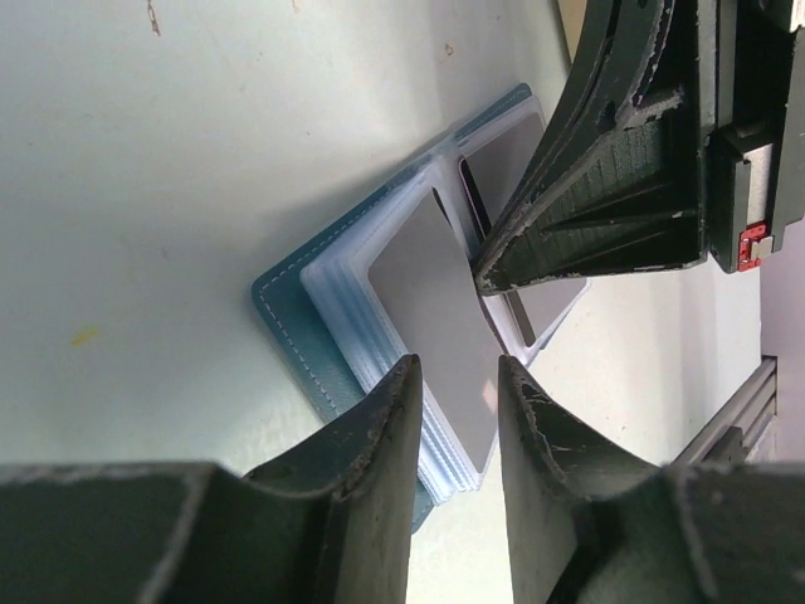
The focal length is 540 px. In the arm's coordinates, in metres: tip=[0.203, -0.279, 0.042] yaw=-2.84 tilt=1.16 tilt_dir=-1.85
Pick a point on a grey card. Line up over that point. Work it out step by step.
Grey card: at (419, 271)
Spot straight below the gripper: (369, 360)
Offset right in the image ≈ 0.008 m
Offset up in the image ≈ 0.028 m
Image right, in the arm's axes = (cos(yaw), sin(yaw)) = (cos(-2.84), sin(-2.84)) = (-0.955, -0.297)
Image up, in the arm's axes = (-sin(yaw), cos(yaw)) = (0.297, -0.955)
Move = offset right × image right + offset up × image up = 0.008 × (-0.955, -0.297) + 0.028 × (0.297, -0.955) = (0.001, -0.029) m
Target = tip + move = (0.203, -0.279) + (0.001, -0.029) = (0.204, -0.308) m
Distance to move = √(0.001² + (-0.029)²) = 0.029 m
Lined up before moving (within 0.02 m)? 0.029 ≥ 0.02, so no
